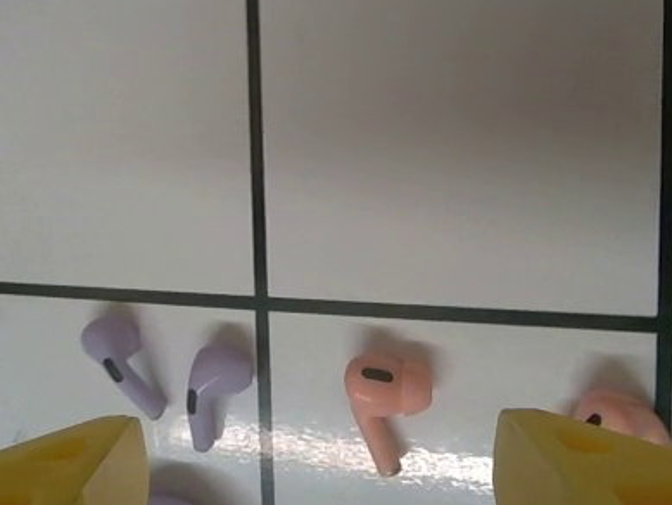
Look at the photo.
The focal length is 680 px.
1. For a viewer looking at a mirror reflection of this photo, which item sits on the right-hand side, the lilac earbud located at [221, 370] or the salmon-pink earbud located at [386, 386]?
The lilac earbud
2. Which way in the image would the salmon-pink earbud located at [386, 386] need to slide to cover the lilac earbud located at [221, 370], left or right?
Left
